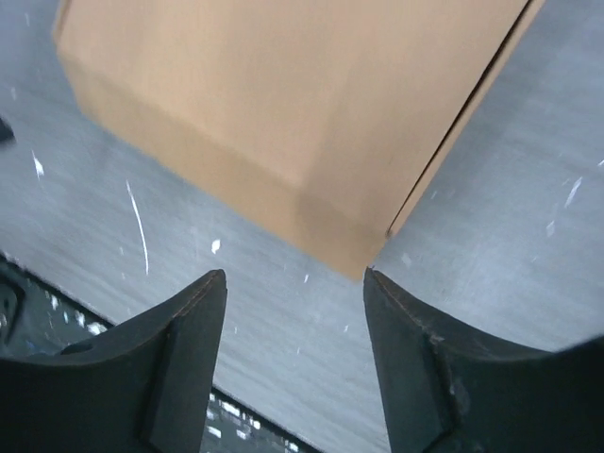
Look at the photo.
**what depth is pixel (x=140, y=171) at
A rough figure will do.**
31 centimetres

